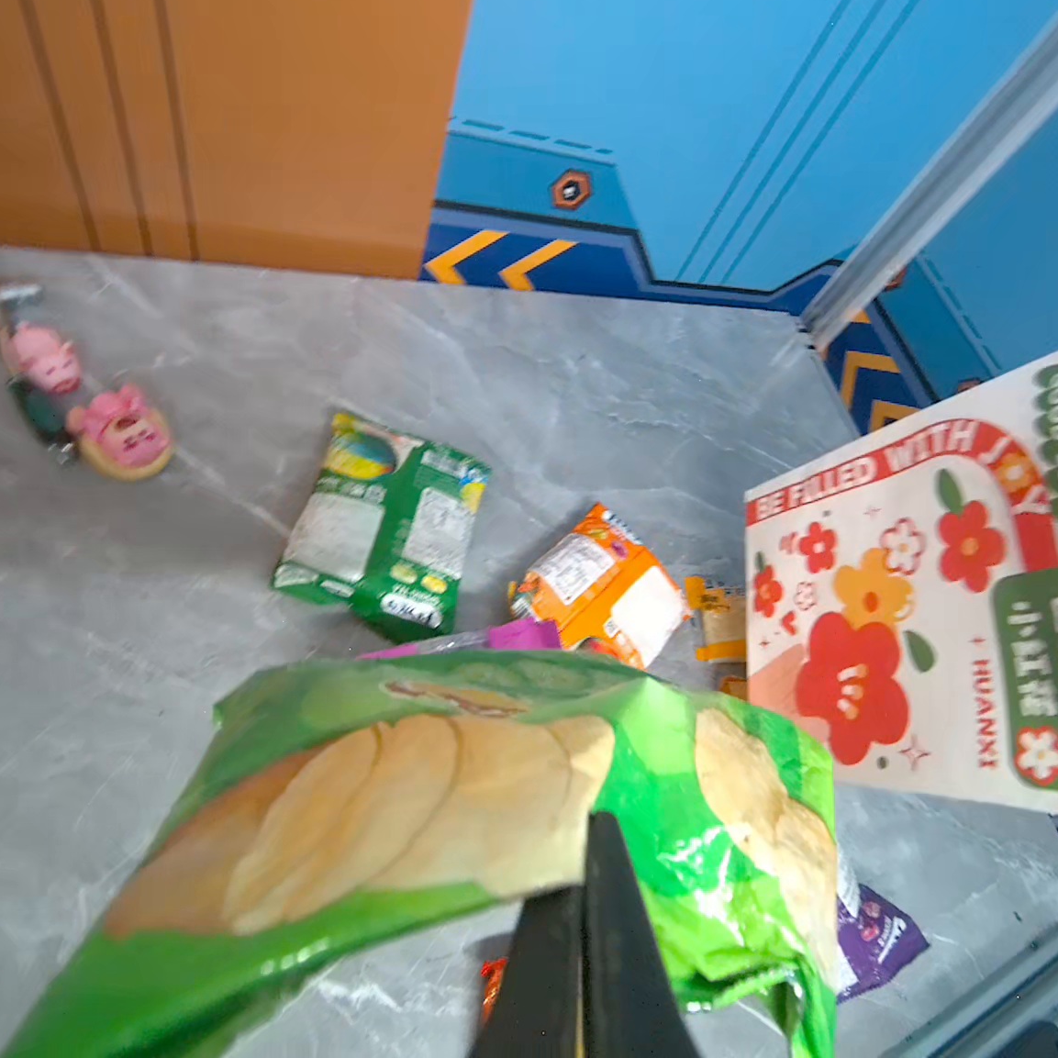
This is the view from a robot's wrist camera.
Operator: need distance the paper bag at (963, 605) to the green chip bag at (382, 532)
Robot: 39.5 cm
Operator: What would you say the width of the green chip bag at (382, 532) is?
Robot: 12.0 cm
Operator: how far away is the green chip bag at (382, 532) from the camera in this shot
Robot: 46.6 cm
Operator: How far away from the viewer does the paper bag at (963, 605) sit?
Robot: 37.2 cm
